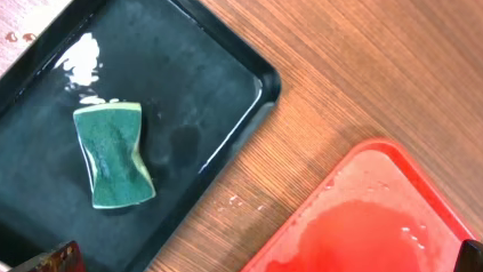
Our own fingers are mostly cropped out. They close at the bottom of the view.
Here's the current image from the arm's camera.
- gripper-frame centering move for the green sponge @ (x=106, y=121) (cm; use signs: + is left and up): +14.0, -6.0
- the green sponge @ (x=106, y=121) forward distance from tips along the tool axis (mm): 215
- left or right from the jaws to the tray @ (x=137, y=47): left
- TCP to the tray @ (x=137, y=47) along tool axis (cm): 27.7
